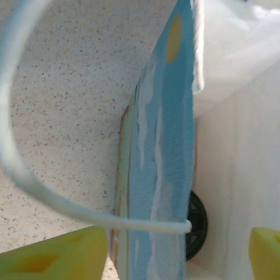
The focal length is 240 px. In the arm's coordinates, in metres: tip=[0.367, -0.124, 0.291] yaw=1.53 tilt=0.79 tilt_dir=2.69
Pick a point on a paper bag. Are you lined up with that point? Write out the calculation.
Paper bag: pixel (162, 162)
Spot straight below the gripper: (173, 237)
Gap right in the picture ≈ 0.010 m (as if seen from straight overhead; perspective puts the point's pixel left of the landing spot)
Gap up in the picture ≈ 0.039 m
Picture right, in the arm's axes = (cos(yaw), sin(yaw)) = (cos(1.53), sin(1.53)) = (0.041, 0.999)
Picture up, in the arm's axes = (-sin(yaw), cos(yaw)) = (-0.999, 0.041)
Move = gap right × picture right + gap up × picture up = 0.010 × (0.041, 0.999) + 0.039 × (-0.999, 0.041) = (-0.039, 0.012) m
Goal = tip + move = (0.367, -0.124) + (-0.039, 0.012) = (0.328, -0.112) m
Length of the move = √((-0.039)² + 0.012²) = 0.041 m
Lined up (within 0.02 m)? 0.041 ≥ 0.02, so no
